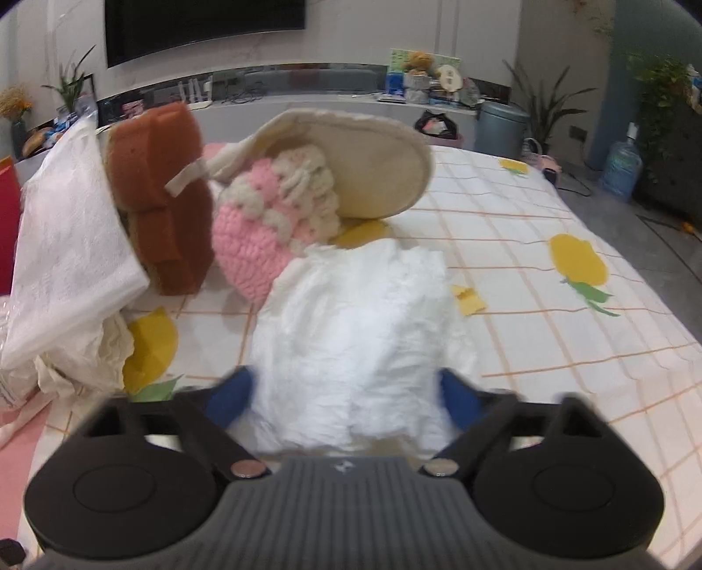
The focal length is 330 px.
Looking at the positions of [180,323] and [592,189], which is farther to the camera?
[592,189]

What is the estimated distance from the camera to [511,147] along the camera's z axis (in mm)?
1244

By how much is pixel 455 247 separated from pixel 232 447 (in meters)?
0.233

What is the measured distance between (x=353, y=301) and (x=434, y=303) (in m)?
0.035

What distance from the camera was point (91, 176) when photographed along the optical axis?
0.127 m

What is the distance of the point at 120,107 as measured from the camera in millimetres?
1403

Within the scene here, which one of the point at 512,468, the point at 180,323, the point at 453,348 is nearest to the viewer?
the point at 512,468

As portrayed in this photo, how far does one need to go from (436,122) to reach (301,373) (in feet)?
4.218

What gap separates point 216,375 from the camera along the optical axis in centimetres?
15.8

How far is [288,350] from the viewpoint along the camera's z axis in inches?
4.61

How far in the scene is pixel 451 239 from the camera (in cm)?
26.3

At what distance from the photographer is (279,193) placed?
0.165 meters

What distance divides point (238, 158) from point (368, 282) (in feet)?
0.323

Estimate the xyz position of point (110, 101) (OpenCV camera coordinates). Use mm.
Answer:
(-1440, -1179, 1362)

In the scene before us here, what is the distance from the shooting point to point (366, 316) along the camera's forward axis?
0.122 m

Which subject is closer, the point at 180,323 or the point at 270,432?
the point at 270,432

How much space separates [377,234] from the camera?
0.254 m

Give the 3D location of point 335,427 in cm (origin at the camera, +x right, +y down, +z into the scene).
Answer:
(-0.3, 4.4, 10.4)

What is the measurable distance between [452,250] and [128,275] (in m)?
0.223

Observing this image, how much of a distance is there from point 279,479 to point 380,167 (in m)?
0.179

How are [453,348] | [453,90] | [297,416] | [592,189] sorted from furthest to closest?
[592,189] → [453,90] → [453,348] → [297,416]

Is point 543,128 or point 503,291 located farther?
point 543,128

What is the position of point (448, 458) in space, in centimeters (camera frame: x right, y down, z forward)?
(2.1, 3.4, 6.1)
